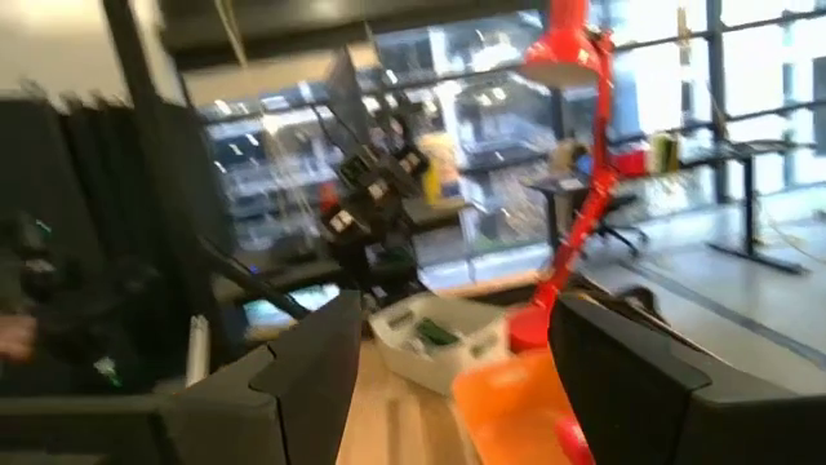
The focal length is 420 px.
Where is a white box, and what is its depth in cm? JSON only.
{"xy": [471, 318], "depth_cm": 69.0}
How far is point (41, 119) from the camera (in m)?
2.084
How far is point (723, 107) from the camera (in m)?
3.978
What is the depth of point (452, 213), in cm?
125.6
